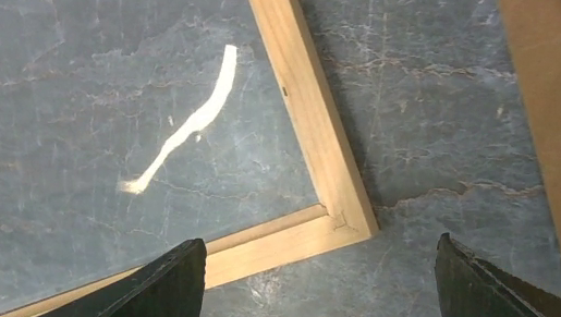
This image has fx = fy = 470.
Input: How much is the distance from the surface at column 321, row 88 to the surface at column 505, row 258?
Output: 108 millimeters
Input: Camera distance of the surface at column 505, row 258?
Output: 186 millimeters
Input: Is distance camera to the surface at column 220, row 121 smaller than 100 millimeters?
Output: no
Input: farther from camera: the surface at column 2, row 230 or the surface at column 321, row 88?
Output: the surface at column 2, row 230
